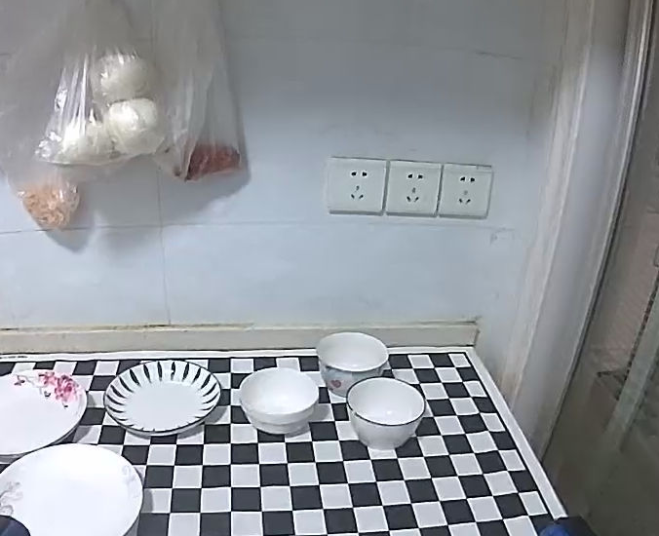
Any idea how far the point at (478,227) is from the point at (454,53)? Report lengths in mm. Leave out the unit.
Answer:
330
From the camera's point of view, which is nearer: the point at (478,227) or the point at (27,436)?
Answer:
point at (27,436)
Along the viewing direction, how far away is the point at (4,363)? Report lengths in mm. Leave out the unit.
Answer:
1058
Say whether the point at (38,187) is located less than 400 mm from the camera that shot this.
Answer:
No.
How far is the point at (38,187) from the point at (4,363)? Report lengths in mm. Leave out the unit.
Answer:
375
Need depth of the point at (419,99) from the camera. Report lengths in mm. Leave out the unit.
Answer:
995
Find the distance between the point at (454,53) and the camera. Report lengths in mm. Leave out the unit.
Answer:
963
